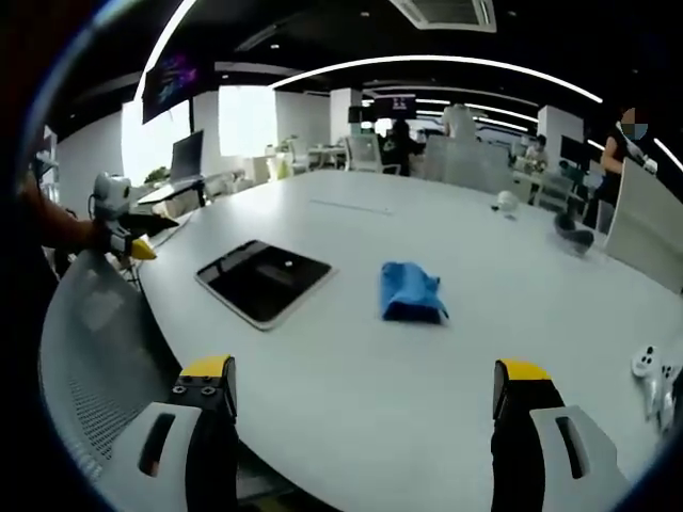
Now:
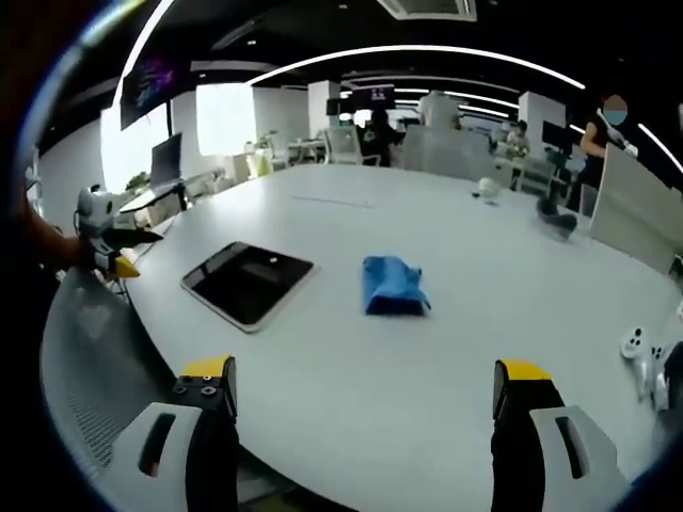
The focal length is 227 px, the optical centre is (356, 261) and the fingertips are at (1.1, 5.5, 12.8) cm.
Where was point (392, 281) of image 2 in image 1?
[410, 287]
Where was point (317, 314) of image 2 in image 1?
[332, 316]
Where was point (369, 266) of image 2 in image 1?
[388, 271]
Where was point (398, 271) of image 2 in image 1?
[417, 278]
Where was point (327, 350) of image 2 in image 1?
[340, 353]
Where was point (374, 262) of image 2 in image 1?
[392, 268]
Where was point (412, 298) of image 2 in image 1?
[430, 305]
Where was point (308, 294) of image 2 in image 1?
[325, 296]
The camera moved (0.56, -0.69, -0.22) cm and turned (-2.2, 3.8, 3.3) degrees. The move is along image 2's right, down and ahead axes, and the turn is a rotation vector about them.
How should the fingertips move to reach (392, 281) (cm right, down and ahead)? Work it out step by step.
In image 1: (410, 287)
Lens distortion: small
Corrected for the turn = (410, 287) rotated by (2.2, -3.8, -3.3) degrees = (395, 275)
Parallax in y = 275 − 281 = -6 px, too small to triangulate
Depth by eye ≈ 29.3 cm
Right of the camera = (x − centre x) × depth ÷ focal length = (392 − 356) × 29.3 ÷ 227 = 4.6 cm
Down from the camera = (y − centre y) × depth ÷ focal length = (281 − 261) × 29.3 ÷ 227 = 2.6 cm
Offset = (right, down, depth) − fingertips = (4.6, 2.6, 29.3) − (1.1, 5.5, 12.8) = (3.5, -2.9, 16.5) cm
Between the fingers? no
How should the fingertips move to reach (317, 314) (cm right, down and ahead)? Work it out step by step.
In image 1: (332, 316)
Lens distortion: small
Corrected for the turn = (332, 316) rotated by (2.2, -3.8, -3.3) degrees = (320, 309)
Parallax in y = 309 − 314 = -5 px, too small to triangulate
Depth by eye ≈ 28.4 cm
Right of the camera ≈ -5.0 cm
Down from the camera ≈ 6.9 cm
Offset = (right, down, depth) − fingertips = (-5.0, 6.9, 28.4) − (1.1, 5.5, 12.8) = (-6.1, 1.4, 15.6) cm
Between the fingers? no
